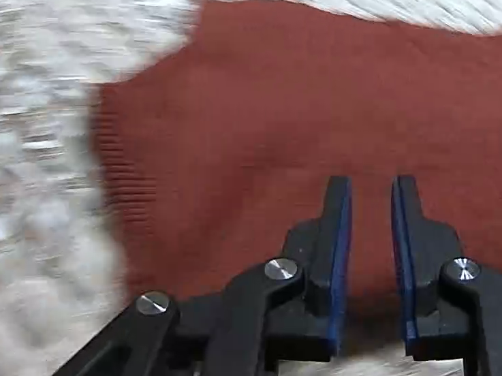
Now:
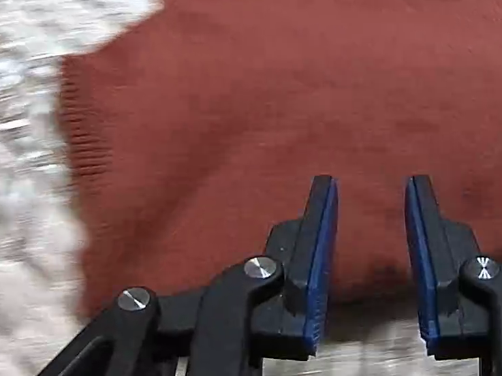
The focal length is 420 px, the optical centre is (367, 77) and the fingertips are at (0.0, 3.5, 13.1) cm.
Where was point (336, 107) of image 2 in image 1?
[350, 147]
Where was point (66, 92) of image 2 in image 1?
[98, 120]
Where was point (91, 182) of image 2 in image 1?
[126, 210]
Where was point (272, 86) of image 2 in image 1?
[291, 125]
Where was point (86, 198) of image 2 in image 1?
[120, 224]
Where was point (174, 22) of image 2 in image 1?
[200, 56]
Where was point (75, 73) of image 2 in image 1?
[107, 102]
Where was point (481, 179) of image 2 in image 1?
[477, 215]
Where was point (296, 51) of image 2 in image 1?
[315, 93]
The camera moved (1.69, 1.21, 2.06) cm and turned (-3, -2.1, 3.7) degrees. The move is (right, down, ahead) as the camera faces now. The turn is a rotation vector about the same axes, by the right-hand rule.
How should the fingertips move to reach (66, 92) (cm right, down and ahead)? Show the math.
Match in image 1: (98, 120)
Lens distortion: too large to triangulate
Depth by eye ≈ 15.0 cm
Right of the camera ≈ -13.2 cm
Down from the camera ≈ 0.7 cm
Offset = (right, down, depth) - fingertips = (-13.2, 0.7, 15.0) - (0.0, 3.5, 13.1) = (-13.2, -2.8, 1.9) cm
If I closed now, would that point be between the fingertips? no
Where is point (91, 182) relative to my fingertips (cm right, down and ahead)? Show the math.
Match in image 1: (126, 210)
Lens distortion: too large to triangulate
Depth by eye ≈ 12.8 cm
Right of the camera ≈ -10.3 cm
Down from the camera ≈ 3.9 cm
Offset = (right, down, depth) - fingertips = (-10.3, 3.9, 12.8) - (0.0, 3.5, 13.1) = (-10.3, 0.4, -0.3) cm
If I closed now, would that point be between the fingertips? no
